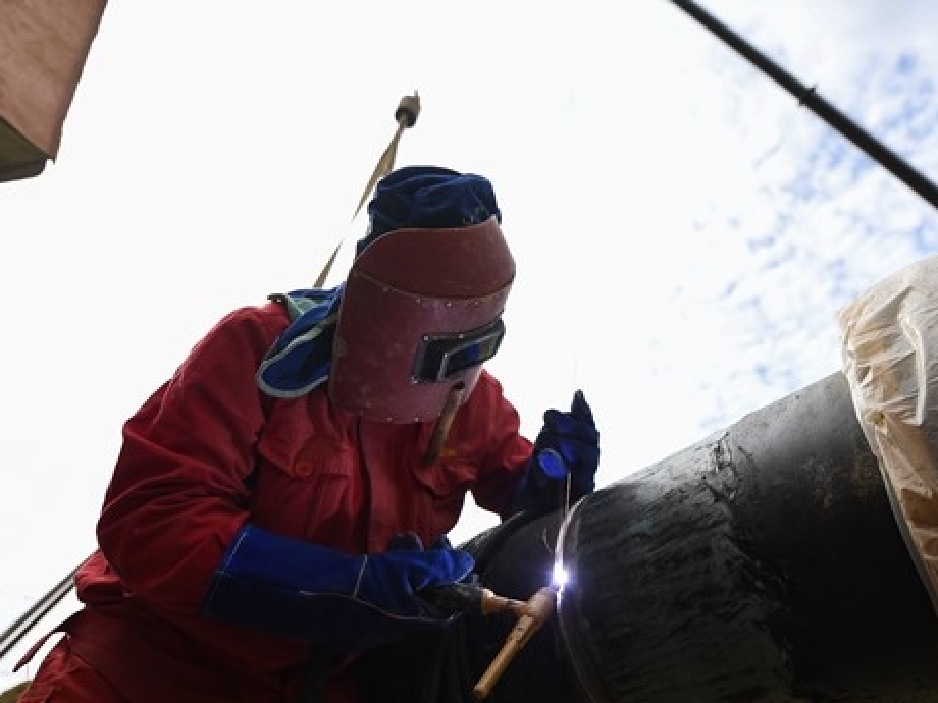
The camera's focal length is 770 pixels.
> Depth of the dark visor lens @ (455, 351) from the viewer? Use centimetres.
about 108.8 centimetres
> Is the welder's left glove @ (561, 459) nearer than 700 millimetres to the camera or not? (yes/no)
no
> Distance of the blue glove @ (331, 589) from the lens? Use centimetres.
about 91.3 centimetres
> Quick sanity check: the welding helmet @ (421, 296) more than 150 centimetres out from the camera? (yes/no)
no
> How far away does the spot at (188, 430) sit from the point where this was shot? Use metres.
about 1.000 metres
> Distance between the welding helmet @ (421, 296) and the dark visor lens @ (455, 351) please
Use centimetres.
about 9.0 centimetres
